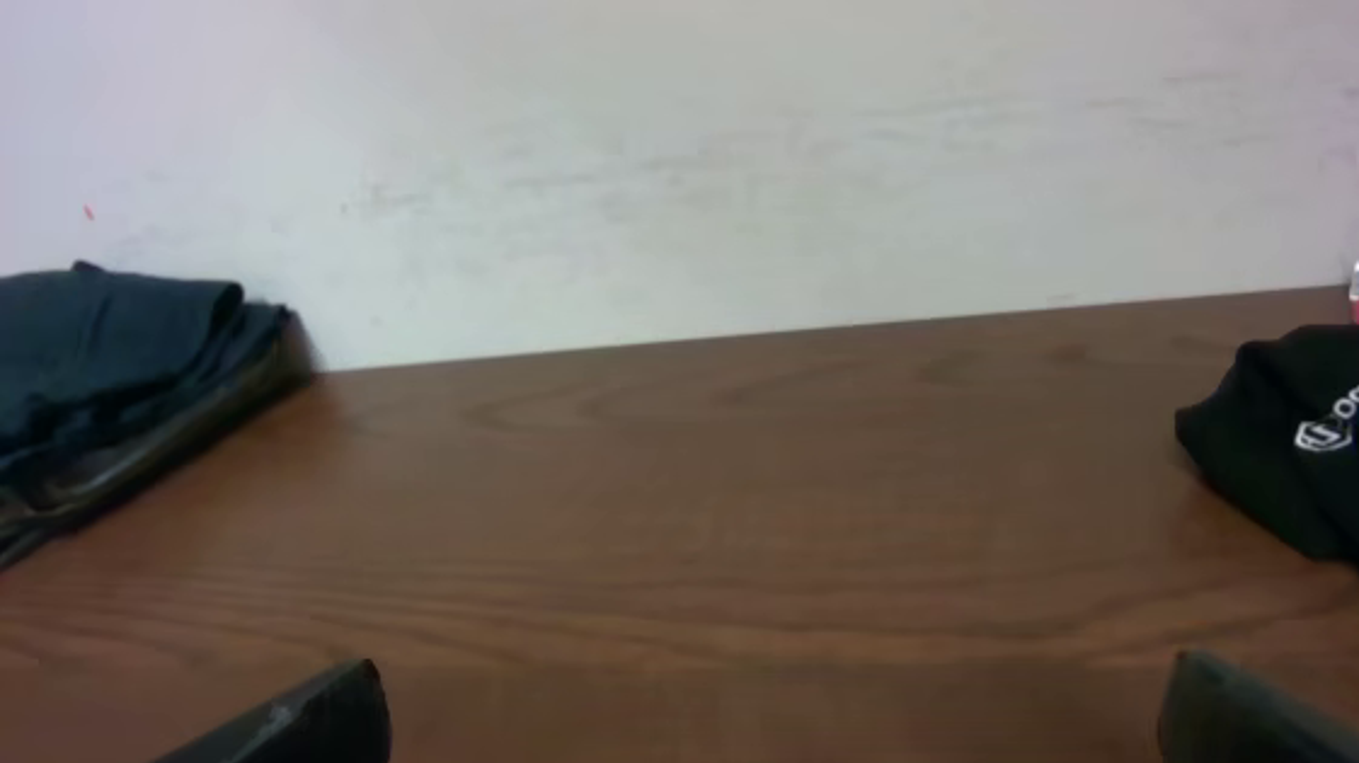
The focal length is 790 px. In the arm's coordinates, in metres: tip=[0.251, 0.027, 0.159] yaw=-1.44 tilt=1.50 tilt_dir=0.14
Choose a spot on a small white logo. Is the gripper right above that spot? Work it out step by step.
Small white logo: pixel (1321, 434)
Spot straight below the gripper: below the picture
Offset right in the picture ≈ 0.220 m
Offset up in the picture ≈ 0.234 m
Picture right, in the arm's axes = (cos(yaw), sin(yaw)) = (cos(-1.44), sin(-1.44)) = (0.130, -0.991)
Picture up, in the arm's axes = (-sin(yaw), cos(yaw)) = (0.991, 0.130)
Move = offset right × picture right + offset up × picture up = 0.220 × (0.130, -0.991) + 0.234 × (0.991, 0.130) = (0.260, -0.188) m
New position = tip + move = (0.251, 0.027) + (0.260, -0.188) = (0.511, -0.161) m
Distance to move = √(0.260² + (-0.188)²) = 0.321 m
Lined up (within 0.02 m)? 0.321 ≥ 0.02, so no
